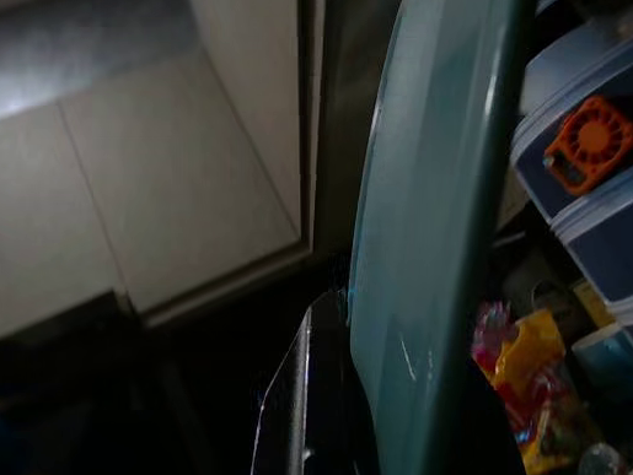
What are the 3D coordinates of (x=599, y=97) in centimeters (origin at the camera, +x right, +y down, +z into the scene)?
(26.8, -13.3, 46.2)

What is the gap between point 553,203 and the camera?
0.526m

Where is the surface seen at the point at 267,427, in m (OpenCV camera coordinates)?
(-0.007, 0.027, 0.071)

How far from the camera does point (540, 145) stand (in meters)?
0.519

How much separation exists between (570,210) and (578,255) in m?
0.051

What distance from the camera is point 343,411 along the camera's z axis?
6.9 centimetres

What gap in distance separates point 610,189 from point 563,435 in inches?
10.45

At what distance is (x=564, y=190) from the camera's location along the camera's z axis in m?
0.510

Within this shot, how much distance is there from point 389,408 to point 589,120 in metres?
0.498

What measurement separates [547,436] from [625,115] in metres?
0.338

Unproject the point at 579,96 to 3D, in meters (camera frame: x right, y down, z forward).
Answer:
(0.257, -0.138, 0.476)

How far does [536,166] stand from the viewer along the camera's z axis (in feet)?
1.737

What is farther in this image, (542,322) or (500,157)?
(542,322)

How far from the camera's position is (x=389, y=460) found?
6.3 centimetres

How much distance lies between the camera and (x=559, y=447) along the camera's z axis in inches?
20.61

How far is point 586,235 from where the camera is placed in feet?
1.639

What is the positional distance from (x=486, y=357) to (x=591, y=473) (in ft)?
0.565

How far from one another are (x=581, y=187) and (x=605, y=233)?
5.2 centimetres

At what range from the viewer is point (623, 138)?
453 millimetres
